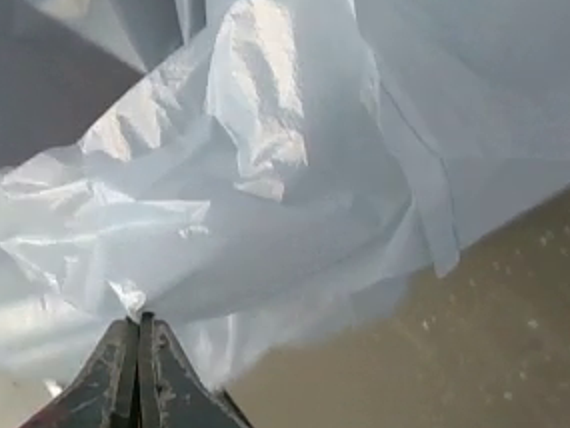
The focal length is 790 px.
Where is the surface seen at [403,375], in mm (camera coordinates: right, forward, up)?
(66, 466, -93)

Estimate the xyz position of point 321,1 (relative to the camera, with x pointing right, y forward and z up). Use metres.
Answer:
(0.008, 0.179, 0.047)

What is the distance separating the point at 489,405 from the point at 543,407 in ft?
0.089

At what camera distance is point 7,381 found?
2.059 feet

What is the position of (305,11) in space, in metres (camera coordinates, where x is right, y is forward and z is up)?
(0.004, 0.178, 0.045)

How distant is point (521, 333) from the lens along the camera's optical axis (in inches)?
17.15

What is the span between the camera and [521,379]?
1.428ft

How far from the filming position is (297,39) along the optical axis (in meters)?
0.178

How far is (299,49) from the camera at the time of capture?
17.8 cm

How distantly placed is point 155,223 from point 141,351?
59mm

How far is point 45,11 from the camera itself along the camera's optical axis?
0.323m

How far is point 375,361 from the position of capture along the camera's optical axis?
474 millimetres

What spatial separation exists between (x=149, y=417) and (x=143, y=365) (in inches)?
0.75

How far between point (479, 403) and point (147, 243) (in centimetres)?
31.6

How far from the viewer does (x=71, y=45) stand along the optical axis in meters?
0.331

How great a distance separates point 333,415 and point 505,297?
0.126 metres

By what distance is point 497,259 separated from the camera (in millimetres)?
443
